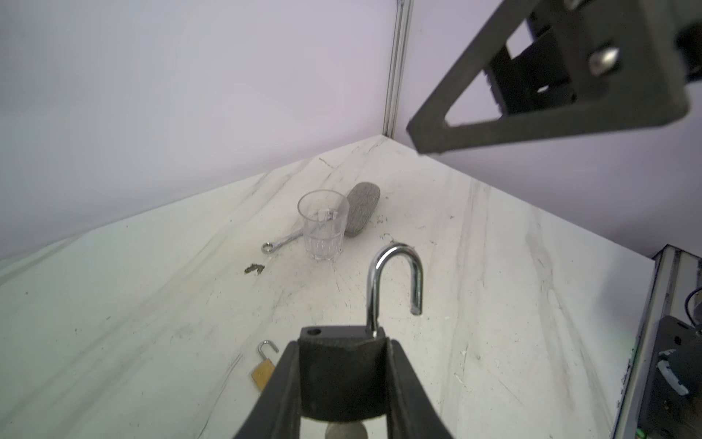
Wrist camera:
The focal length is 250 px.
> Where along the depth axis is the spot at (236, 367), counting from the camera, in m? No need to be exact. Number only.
0.30
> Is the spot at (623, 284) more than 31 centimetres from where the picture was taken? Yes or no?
Yes.
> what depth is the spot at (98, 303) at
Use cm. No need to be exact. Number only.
36
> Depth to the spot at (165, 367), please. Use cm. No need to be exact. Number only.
30
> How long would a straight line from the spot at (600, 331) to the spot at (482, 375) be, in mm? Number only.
201
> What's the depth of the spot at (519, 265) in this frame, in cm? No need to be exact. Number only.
44
